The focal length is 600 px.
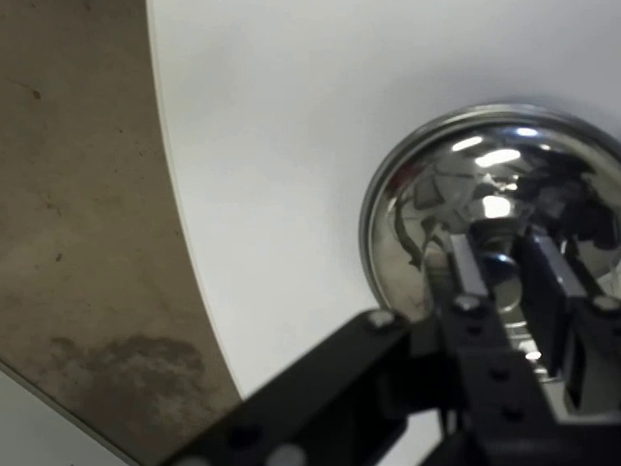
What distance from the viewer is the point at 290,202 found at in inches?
9.00

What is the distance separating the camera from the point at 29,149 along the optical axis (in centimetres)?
120.3

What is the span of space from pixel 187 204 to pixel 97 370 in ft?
4.387

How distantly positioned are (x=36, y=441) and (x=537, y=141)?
1.564 metres

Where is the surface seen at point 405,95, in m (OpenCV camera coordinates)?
(0.032, -0.046, 0.197)

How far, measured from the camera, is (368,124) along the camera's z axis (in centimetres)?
20.5

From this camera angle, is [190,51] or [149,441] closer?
[190,51]

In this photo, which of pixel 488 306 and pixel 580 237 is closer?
pixel 488 306

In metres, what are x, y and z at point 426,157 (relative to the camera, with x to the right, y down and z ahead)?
(0.036, -0.023, 0.183)

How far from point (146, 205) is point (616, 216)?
1111 millimetres

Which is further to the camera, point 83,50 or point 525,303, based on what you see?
point 83,50

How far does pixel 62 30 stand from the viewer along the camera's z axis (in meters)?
1.067

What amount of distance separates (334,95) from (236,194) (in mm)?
56

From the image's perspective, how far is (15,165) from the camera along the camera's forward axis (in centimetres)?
122.9

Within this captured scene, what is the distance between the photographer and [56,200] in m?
1.247

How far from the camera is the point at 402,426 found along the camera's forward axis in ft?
0.405

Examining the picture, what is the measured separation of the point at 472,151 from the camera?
178mm

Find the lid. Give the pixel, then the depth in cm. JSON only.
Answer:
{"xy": [576, 177], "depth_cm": 17.1}
